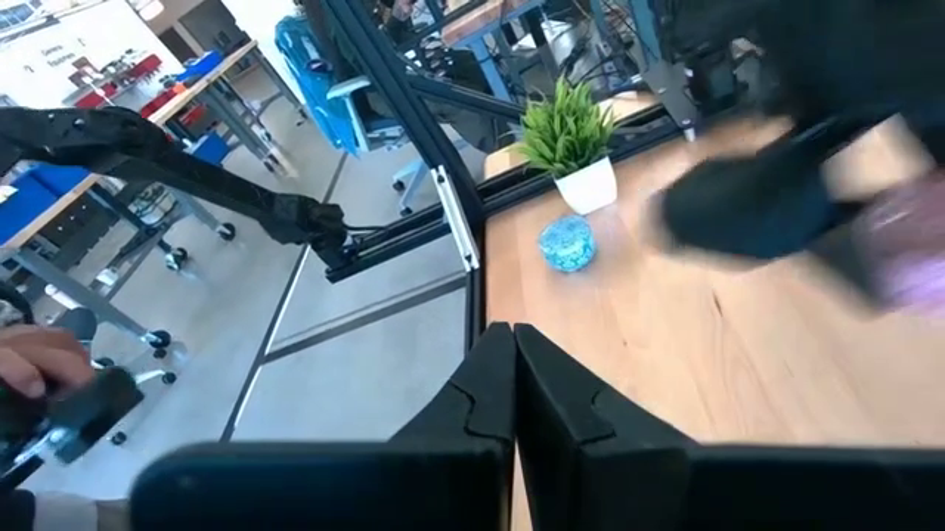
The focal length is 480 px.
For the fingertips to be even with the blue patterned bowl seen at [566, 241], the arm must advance 411 millimeters.
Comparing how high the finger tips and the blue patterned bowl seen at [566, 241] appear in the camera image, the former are lower.
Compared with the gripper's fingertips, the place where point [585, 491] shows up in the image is lower.
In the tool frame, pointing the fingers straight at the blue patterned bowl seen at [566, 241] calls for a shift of 95 millimeters to the right and 110 millimeters down.
